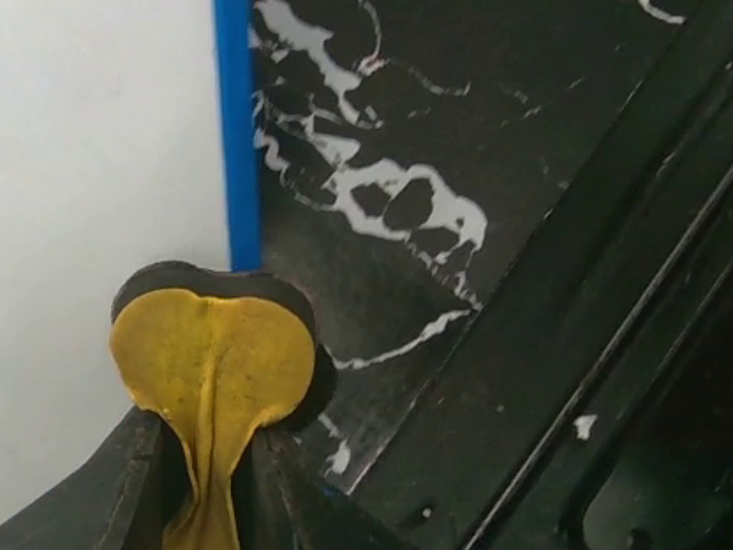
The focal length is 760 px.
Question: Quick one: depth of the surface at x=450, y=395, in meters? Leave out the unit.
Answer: 0.208

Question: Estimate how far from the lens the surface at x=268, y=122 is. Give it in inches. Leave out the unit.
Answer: 8.5

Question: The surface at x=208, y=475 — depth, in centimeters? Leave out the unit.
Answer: 12.3

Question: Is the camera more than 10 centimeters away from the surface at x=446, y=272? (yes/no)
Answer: Yes.

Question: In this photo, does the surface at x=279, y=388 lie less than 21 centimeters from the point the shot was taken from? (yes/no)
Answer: Yes.

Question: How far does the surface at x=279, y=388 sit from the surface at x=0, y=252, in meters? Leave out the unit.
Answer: 0.052

